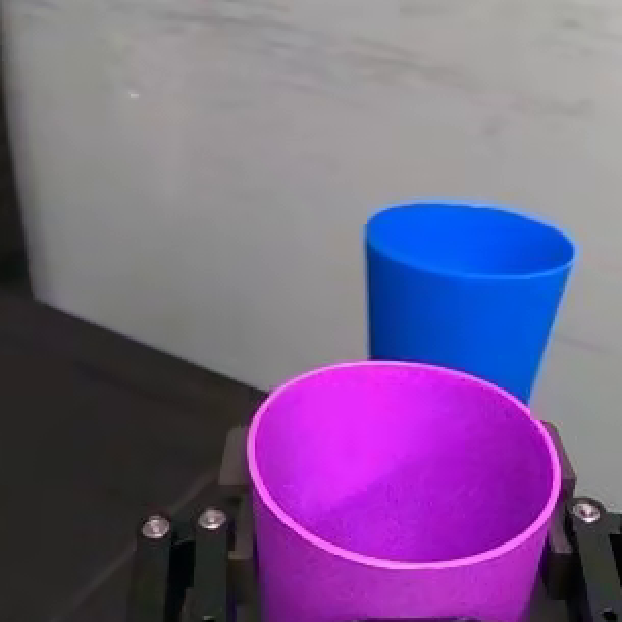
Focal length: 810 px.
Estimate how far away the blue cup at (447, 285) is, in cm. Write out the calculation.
True span ≈ 5.4 cm
Opposite edges: (368, 263), (553, 315)
Apparent span = √((553 - 368)² + (315 - 263)²) = 192 px
Depth = focal length · true span / apparent span = 810 · 5.4 / 192 = 22.8 cm
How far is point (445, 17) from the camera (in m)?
0.636
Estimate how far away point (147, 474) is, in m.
0.390
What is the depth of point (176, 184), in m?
0.835
